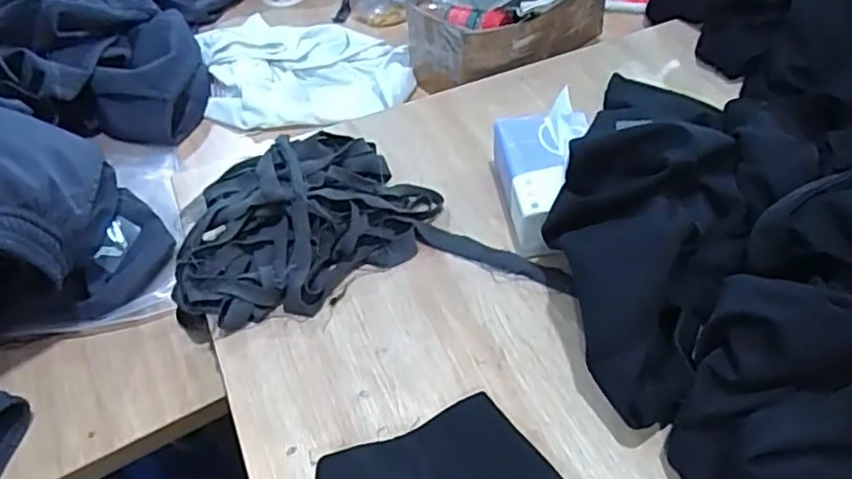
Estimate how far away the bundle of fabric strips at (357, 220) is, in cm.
54.3
